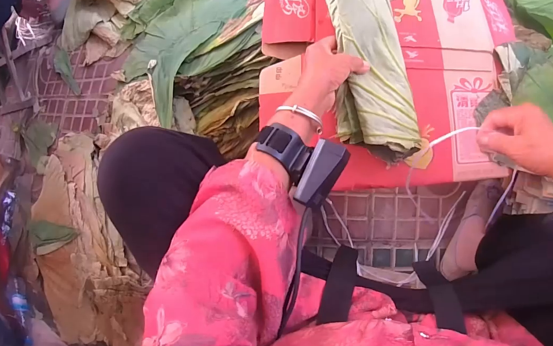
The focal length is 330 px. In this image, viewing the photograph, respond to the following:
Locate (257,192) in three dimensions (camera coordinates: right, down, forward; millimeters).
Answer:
(-18, 18, 302)

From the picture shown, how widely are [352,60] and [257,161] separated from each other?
0.174m

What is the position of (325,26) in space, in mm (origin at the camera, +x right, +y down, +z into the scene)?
(67, -224, 462)

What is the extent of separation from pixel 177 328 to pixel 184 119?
1.557 feet

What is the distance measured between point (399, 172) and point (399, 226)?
0.253 meters

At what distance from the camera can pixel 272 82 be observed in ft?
1.545

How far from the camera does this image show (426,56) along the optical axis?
17.49 inches

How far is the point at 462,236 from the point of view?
0.568m

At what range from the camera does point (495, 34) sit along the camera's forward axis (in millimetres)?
440

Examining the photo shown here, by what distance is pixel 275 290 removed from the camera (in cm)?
29.2

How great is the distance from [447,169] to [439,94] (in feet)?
0.389

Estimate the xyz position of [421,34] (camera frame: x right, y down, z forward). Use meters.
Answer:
(0.221, -0.222, 0.446)

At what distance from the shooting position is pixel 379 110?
15.26 inches

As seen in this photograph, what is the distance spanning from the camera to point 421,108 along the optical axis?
44.9 centimetres

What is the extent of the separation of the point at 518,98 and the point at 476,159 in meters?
0.130

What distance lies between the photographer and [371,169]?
0.451 m

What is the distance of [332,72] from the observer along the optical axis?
35.2 centimetres

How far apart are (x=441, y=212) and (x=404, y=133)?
33.1 centimetres
